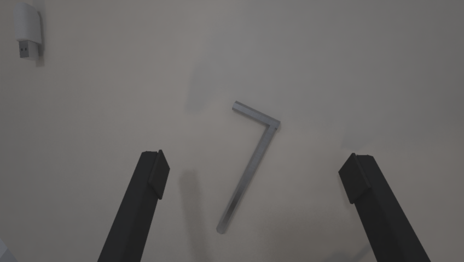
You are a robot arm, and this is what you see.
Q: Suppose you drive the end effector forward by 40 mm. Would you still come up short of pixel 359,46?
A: yes
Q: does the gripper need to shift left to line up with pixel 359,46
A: no
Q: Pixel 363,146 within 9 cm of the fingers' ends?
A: yes
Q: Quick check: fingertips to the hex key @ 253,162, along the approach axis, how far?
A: 0.9 cm
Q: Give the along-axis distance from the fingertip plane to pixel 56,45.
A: 8.5 cm
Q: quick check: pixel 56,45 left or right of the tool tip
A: left
